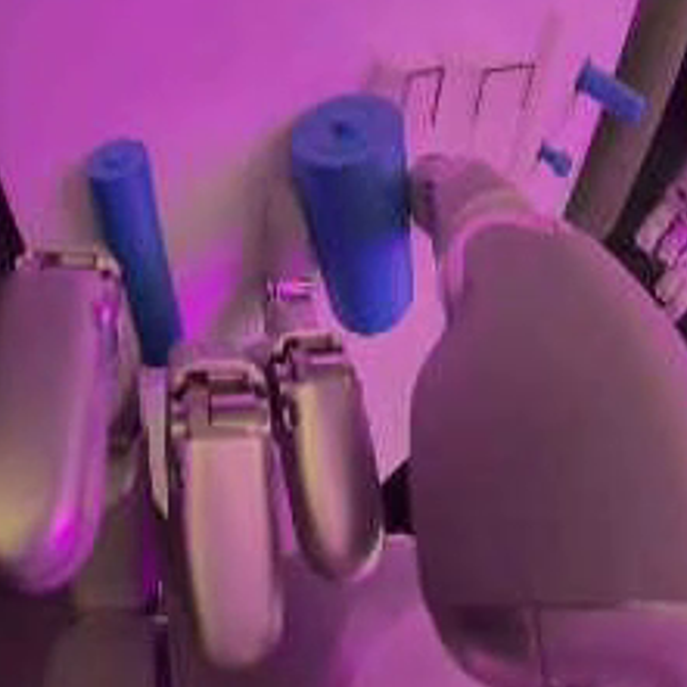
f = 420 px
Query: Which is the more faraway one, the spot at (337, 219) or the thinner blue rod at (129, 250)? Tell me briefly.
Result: That's the spot at (337, 219).
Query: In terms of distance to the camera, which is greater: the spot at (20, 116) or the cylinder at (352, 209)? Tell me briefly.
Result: Looks like the cylinder at (352, 209).
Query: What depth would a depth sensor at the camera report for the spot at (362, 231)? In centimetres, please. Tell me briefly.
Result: 11.5 centimeters or so.
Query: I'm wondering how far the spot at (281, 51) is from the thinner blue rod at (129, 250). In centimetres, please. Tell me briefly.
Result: About 5.6 centimeters, straight-line.
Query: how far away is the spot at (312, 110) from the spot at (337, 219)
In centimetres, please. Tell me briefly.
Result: About 2.8 centimeters.
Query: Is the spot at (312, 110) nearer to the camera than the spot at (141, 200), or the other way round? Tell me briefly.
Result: The spot at (141, 200) sits closer.
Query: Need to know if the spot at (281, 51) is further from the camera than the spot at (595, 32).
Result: No.
